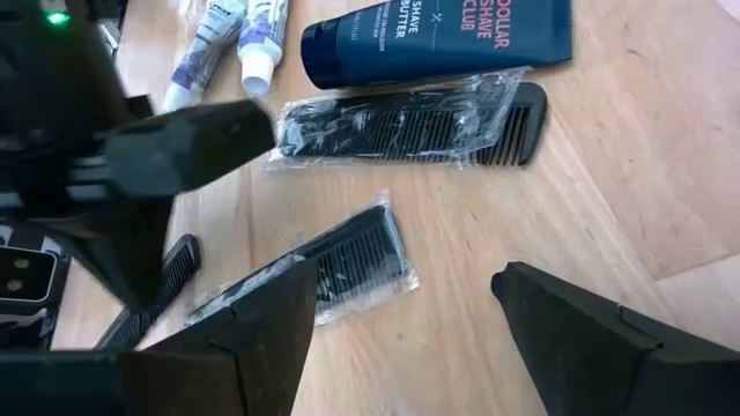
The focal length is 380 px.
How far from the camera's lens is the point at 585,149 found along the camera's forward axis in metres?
0.11

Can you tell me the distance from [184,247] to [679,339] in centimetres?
21.8

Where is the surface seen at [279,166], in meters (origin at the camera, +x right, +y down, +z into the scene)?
(-0.047, -0.021, 0.192)

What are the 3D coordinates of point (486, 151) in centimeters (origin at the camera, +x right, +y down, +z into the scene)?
(3.9, -1.9, 12.7)

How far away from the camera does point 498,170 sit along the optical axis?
0.12 m

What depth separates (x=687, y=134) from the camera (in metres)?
0.10

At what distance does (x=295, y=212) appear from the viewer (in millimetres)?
174

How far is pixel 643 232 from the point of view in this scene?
0.313 ft

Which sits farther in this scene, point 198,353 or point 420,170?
point 420,170

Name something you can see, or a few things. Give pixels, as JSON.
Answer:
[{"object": "wrapped comb", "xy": [318, 260]}]

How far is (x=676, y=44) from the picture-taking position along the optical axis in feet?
0.35

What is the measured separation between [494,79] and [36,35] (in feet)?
0.53

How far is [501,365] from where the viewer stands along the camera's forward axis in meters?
0.10

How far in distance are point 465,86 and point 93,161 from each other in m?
0.14

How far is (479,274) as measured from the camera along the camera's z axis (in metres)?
0.12

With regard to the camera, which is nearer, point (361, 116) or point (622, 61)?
point (622, 61)

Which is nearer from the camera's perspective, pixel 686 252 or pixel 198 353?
pixel 198 353

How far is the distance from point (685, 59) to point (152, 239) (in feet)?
0.72
